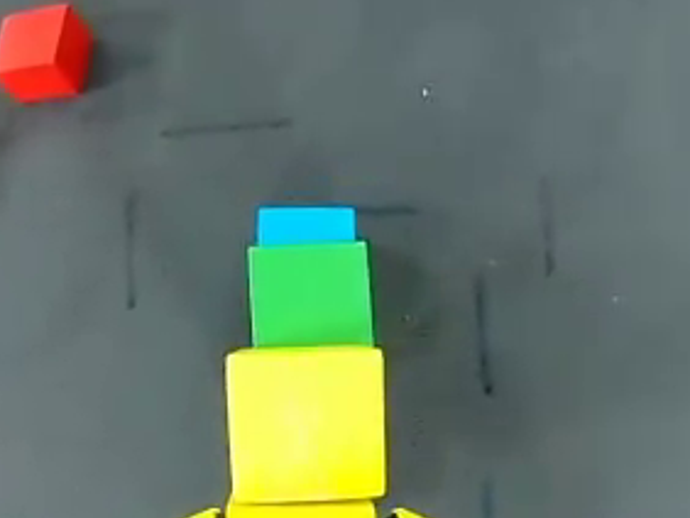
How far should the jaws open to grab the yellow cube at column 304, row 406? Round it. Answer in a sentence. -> I'd estimate 3 cm.
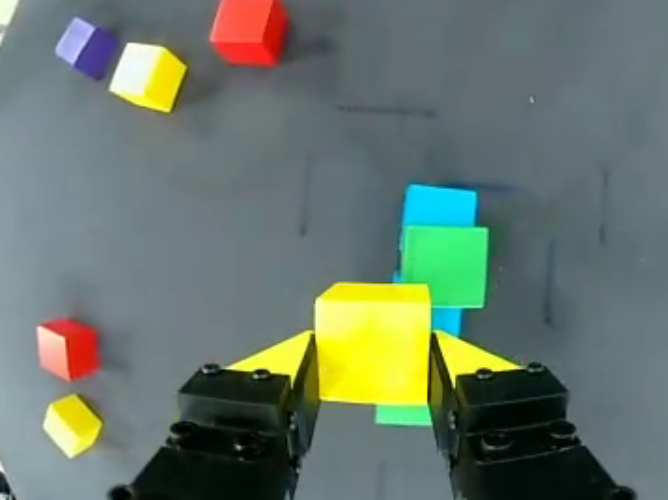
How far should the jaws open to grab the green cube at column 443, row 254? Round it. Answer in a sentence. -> I'd estimate 3 cm.
